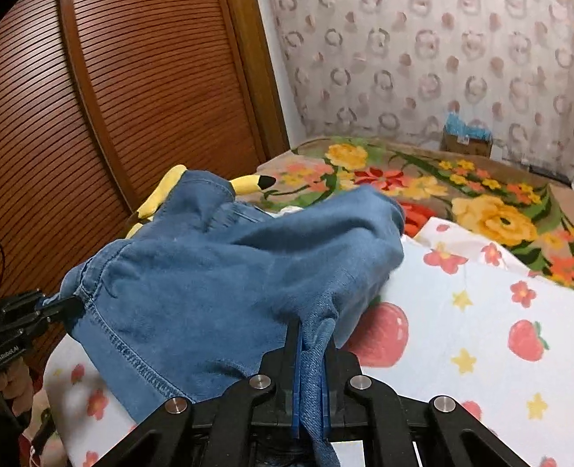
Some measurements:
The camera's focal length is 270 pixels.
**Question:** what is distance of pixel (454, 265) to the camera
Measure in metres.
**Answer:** 0.281 m.

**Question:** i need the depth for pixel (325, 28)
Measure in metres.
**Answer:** 1.464 m.

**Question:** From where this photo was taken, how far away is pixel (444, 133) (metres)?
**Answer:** 1.448 m.

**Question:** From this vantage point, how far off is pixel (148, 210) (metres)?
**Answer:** 0.643 m.

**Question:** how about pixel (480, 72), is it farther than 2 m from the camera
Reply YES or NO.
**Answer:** NO.

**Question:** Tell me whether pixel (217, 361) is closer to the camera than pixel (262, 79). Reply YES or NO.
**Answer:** YES.

